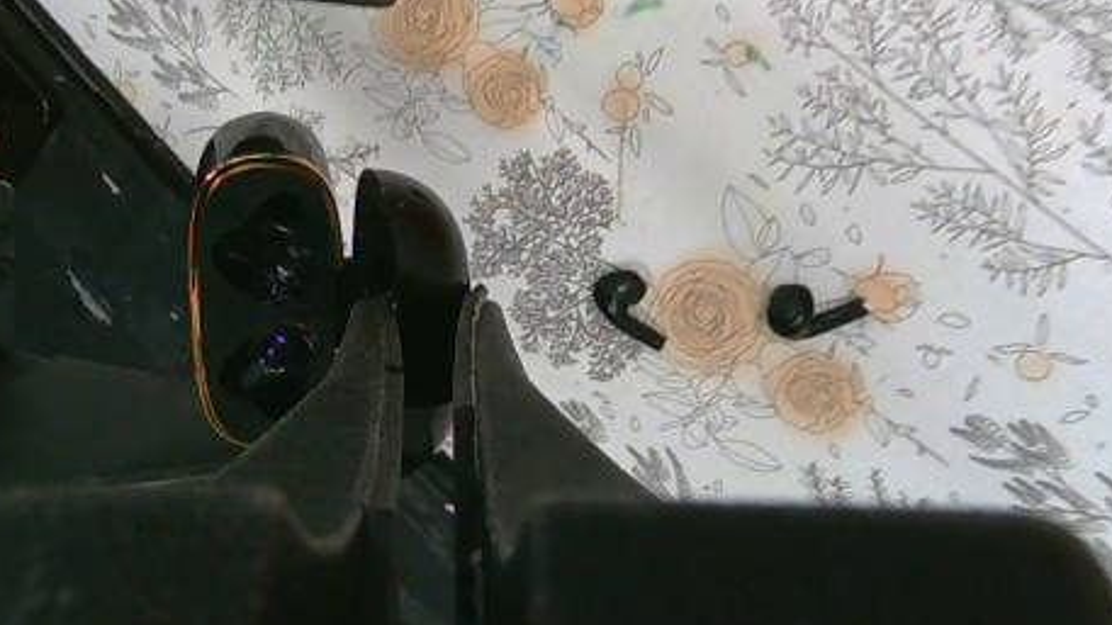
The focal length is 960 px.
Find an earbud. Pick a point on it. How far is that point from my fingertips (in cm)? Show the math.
Where the fingertips would meet: pixel (434, 321), depth ~ 14.9 cm
Earbud: pixel (792, 307), depth ~ 30.6 cm
Forward = object depth - fingertip depth = 30.6 - 14.9 = 15.7 cm
Right of the fingertips ~ 11.3 cm
Down from the fingertips ~ 1.6 cm
Total distance = sqrt(forward**2 + right**2 + down**2) = sqrt(15.7**2 + 11.3**2 + 1.6**2) = 19.4 cm
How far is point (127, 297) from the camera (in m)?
0.412
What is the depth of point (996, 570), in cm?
3.2
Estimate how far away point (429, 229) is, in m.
0.137
